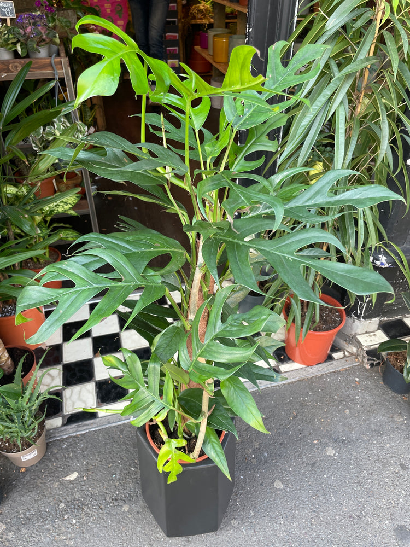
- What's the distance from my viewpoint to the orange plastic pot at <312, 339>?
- 1.95 m.
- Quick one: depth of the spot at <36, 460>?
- 1.73 m.
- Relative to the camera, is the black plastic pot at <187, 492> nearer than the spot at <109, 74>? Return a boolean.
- False
